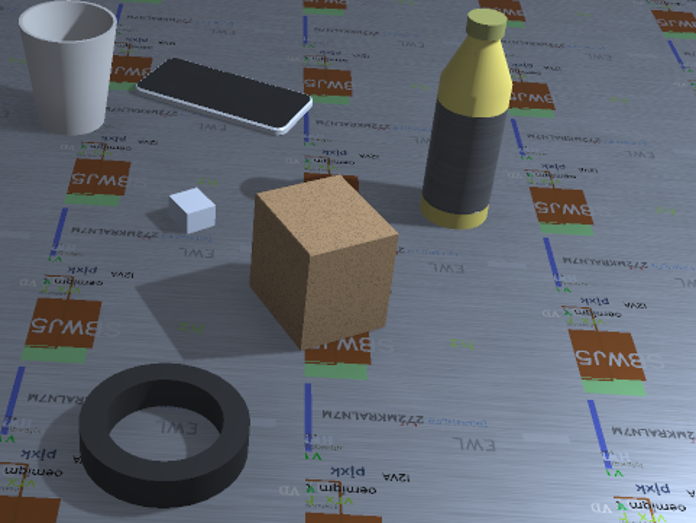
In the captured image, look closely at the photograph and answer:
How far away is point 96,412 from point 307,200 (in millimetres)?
223

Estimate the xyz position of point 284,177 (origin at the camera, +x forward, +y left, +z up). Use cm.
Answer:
(109.0, 5.6, 7.3)

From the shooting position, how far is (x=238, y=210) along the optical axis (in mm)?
1041

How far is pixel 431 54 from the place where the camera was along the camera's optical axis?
131.2 centimetres

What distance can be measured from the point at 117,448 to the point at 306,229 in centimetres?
20.8

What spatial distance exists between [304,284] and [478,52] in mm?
242

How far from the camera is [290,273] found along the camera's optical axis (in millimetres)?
886

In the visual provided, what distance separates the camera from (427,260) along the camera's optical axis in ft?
3.313

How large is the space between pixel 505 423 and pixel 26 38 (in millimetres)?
527

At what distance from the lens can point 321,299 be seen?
2.892 ft

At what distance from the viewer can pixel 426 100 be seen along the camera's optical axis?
1228 millimetres

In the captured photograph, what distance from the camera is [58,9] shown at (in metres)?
1.112

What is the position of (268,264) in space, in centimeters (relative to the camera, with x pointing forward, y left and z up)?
(91.6, 5.9, -0.2)

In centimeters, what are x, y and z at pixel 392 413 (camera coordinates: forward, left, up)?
(85.8, -3.1, -10.4)

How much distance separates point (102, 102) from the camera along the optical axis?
3.648 ft

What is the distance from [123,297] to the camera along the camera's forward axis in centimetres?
93.2
